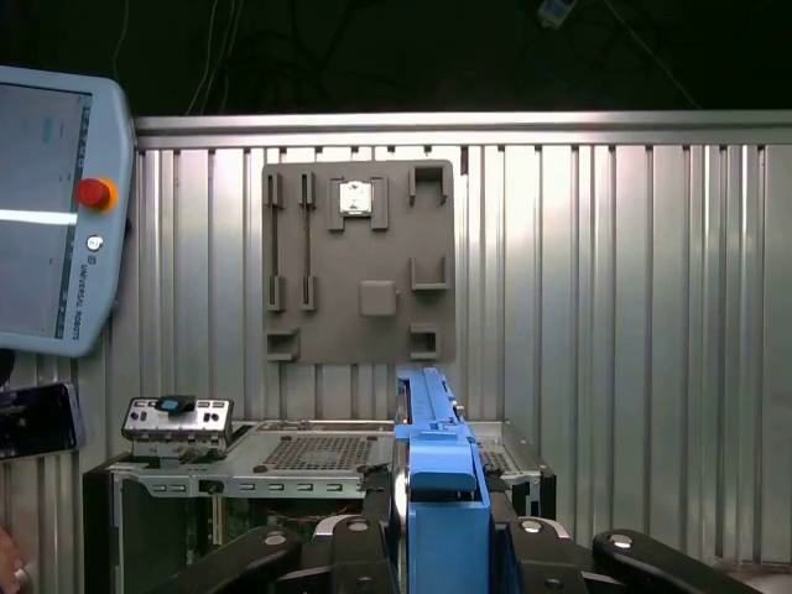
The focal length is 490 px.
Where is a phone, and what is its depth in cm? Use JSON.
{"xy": [42, 415], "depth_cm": 53.5}
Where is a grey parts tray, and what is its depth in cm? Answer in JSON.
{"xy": [359, 234], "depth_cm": 52.7}
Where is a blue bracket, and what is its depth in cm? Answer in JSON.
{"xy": [449, 498], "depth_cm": 13.2}
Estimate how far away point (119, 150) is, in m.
0.505
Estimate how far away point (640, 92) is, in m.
1.332
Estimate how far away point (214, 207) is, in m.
0.539
